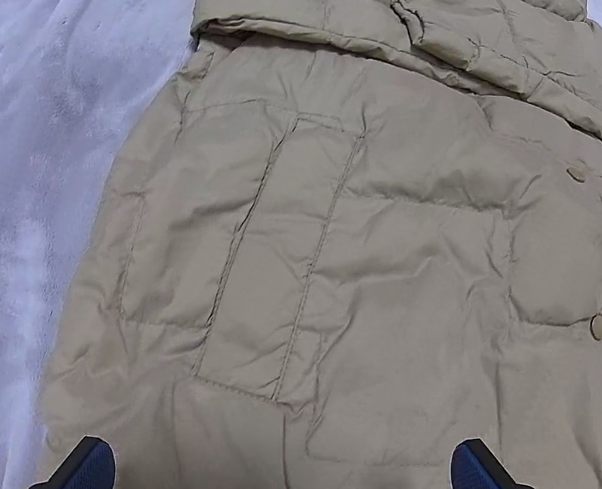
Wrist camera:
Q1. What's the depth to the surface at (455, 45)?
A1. Approximately 26 centimeters.

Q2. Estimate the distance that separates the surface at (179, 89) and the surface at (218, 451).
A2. Approximately 20 centimeters.

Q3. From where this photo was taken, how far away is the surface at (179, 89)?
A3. Approximately 23 centimeters.

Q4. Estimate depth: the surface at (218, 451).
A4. Approximately 15 centimeters.

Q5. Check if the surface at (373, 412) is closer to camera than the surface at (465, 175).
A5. Yes.

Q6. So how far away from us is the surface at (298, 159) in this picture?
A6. Approximately 21 centimeters.

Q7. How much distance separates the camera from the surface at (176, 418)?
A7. Approximately 15 centimeters.

